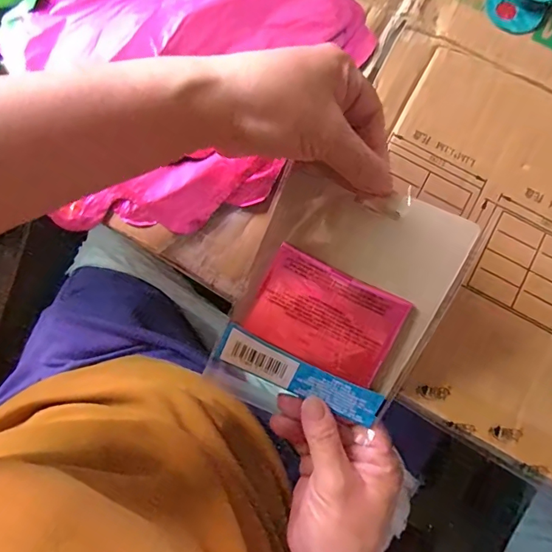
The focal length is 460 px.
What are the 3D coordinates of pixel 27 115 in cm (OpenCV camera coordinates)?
(-11.5, -7.4, 20.2)

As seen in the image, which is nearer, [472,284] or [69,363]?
[472,284]

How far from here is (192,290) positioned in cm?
51.3

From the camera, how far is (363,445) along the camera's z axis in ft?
1.031

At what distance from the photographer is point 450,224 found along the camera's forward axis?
0.264m

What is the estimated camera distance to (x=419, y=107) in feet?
1.090

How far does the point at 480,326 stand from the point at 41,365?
1.299ft

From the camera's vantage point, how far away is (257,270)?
302 millimetres

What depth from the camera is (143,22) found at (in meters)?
0.316

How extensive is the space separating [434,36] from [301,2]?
0.340ft

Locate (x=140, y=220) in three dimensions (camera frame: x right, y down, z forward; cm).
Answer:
(-9.3, -3.8, 30.9)

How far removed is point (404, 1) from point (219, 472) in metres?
0.379

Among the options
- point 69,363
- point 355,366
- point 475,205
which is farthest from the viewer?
point 69,363

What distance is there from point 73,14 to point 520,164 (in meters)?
0.339

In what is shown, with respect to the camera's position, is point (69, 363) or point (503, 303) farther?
point (69, 363)

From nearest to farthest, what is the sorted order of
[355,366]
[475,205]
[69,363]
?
[355,366] < [475,205] < [69,363]

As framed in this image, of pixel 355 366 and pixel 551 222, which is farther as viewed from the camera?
pixel 551 222

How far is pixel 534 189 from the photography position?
32.8cm

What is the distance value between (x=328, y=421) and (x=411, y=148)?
0.198 m

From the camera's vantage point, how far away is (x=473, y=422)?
309mm

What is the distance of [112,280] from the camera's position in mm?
530

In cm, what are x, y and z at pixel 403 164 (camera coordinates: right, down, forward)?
(9.0, -8.0, 32.6)

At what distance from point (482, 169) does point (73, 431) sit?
332mm
